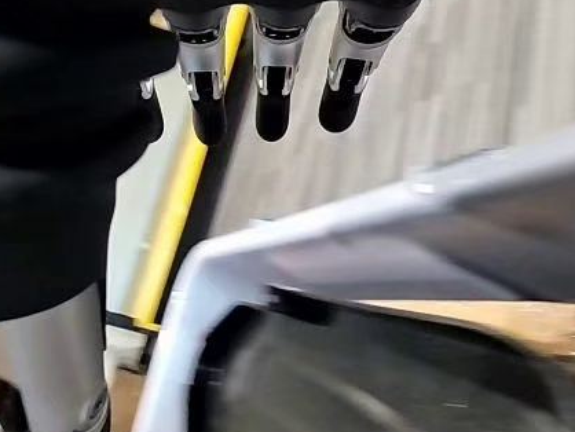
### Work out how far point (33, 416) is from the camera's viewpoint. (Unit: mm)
76

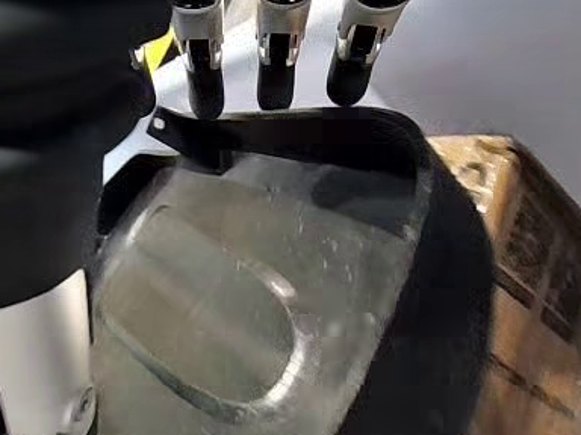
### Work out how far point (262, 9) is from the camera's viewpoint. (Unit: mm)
130

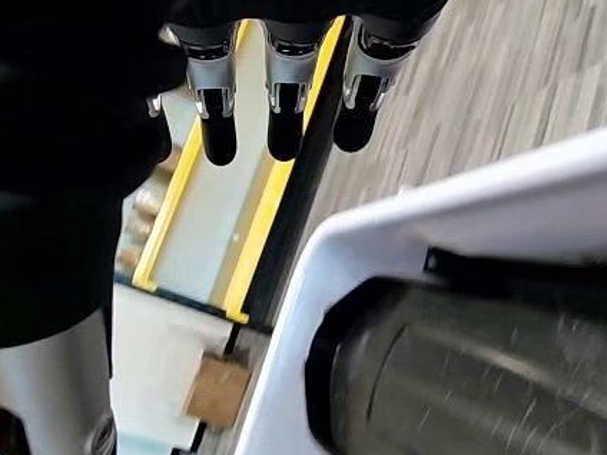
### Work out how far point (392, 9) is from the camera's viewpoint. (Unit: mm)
82

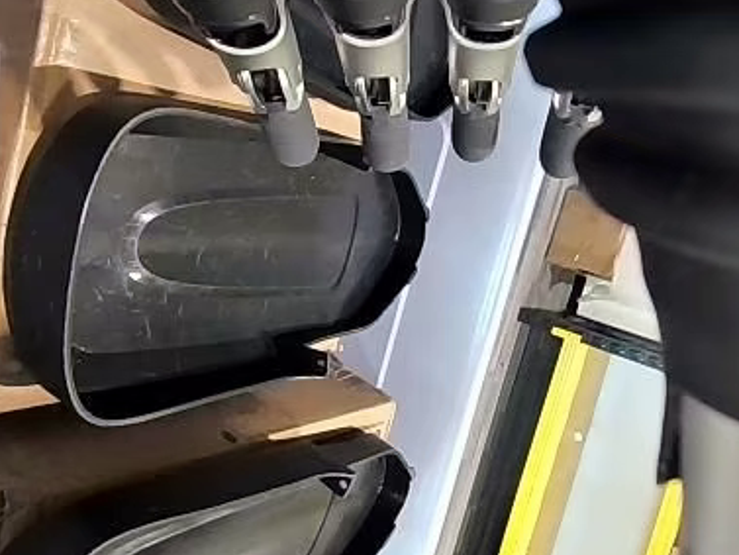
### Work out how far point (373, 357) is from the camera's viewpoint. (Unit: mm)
517

